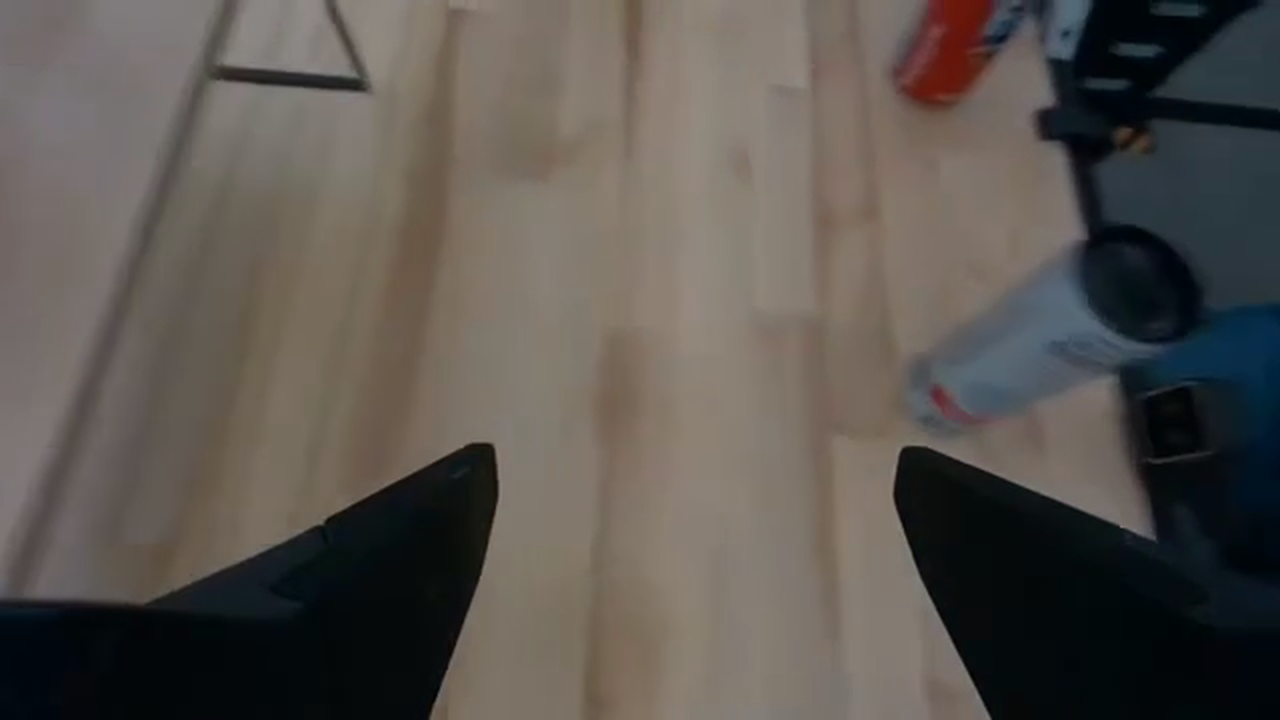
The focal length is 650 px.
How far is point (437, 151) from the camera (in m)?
0.446
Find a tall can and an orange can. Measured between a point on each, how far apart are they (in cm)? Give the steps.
Tall can: at (1109, 303), depth: about 26.3 cm
Orange can: at (957, 39), depth: about 43.5 cm
Gap in the image plane: about 19.7 cm
Depth gap = 43.5 - 26.3 = 17.2 cm
Distance = sqrt(gap in the image plane^2 + depth gap^2) = sqrt(19.7^2 + 17.2^2) = 26.2 cm
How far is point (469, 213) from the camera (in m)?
0.430
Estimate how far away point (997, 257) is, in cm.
45.2
